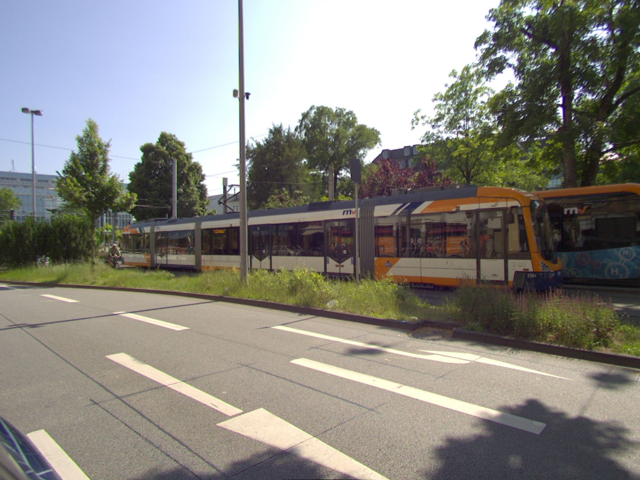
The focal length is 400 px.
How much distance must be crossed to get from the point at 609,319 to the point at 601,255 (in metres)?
8.46

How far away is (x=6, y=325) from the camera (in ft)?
26.2

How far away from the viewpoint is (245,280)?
11.9 metres

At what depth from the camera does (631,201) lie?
12.3 meters

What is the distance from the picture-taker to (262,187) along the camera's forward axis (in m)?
34.2

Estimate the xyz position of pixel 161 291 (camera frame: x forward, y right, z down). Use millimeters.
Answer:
(13501, -5305, 1673)

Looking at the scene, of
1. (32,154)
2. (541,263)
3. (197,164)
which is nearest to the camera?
(541,263)

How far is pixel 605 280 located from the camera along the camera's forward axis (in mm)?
12794

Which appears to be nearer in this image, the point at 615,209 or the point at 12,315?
the point at 12,315

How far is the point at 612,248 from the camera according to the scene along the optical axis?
12.6 m

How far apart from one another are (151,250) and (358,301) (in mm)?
22604

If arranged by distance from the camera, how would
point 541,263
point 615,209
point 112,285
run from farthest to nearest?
point 112,285, point 615,209, point 541,263

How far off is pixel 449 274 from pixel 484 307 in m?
5.63

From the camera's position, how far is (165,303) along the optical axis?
36.4ft

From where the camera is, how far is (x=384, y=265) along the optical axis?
14.2 meters

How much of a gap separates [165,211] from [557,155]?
41.3m

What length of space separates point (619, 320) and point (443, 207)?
6.92 m

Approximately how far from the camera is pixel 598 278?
1286cm

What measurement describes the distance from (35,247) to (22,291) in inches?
318

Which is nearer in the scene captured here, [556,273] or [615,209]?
[556,273]

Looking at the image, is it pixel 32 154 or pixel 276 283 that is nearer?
pixel 276 283

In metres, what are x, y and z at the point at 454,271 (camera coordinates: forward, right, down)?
(12.40, 4.21, 0.94)

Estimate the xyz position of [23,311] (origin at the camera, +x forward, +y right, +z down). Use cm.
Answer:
(964, -703, 166)
